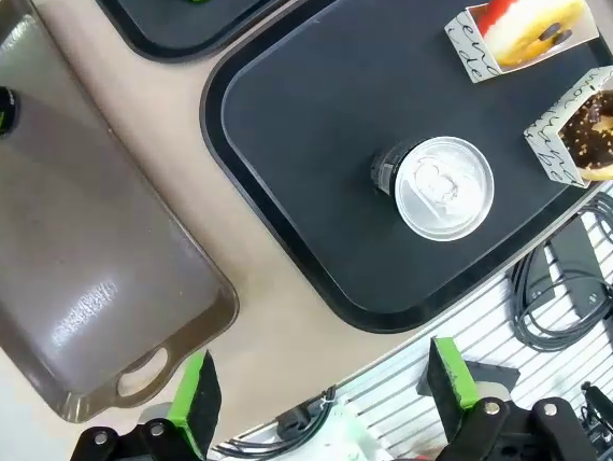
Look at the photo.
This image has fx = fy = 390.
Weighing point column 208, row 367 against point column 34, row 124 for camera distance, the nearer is point column 208, row 367.
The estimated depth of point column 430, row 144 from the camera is 18 cm.
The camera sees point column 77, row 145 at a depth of 30 cm.
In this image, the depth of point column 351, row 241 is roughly 31 cm.
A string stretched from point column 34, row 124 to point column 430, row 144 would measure 34 cm.
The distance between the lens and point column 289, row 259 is 32 cm.
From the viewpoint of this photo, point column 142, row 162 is 30 cm away.
